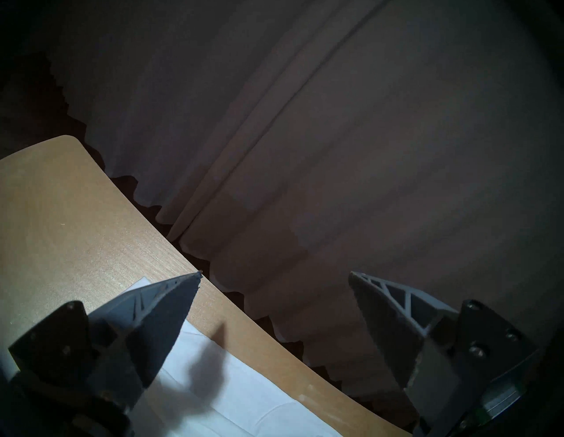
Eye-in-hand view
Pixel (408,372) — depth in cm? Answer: 6.3 centimetres
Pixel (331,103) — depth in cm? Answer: 59.8 centimetres
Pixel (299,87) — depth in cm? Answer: 60.7 centimetres
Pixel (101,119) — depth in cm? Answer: 91.1 centimetres
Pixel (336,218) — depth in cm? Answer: 74.3 centimetres
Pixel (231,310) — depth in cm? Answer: 27.8 centimetres
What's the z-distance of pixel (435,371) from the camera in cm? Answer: 5.1 centimetres
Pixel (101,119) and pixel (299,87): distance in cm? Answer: 99.4 centimetres
